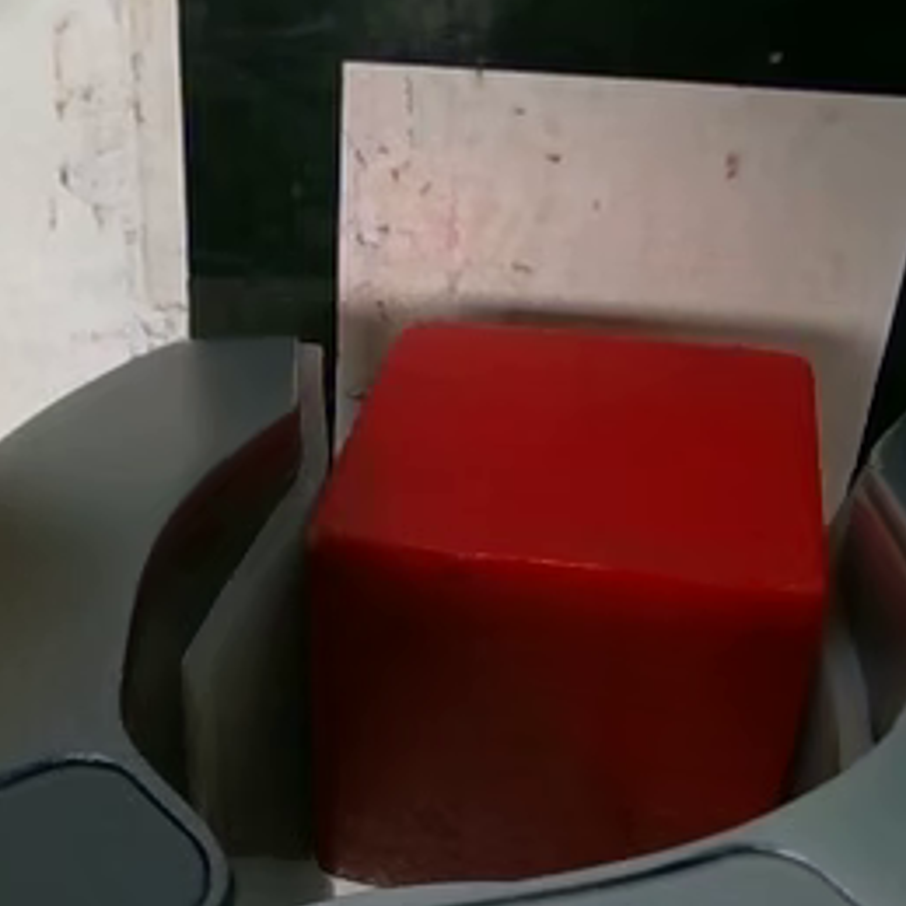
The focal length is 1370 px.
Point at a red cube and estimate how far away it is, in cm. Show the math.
Position in the image: (564, 550)
Edges: (313, 605), (823, 605)
Size in the image = 823 - 313 = 510 px
Physical size ≈ 3.9 cm
Depth = focal length * physical size / size in the image = 1370 * 3.9 / 510 = 10.5 cm
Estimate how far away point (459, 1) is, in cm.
14.0
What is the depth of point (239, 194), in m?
0.156
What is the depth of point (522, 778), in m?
0.115
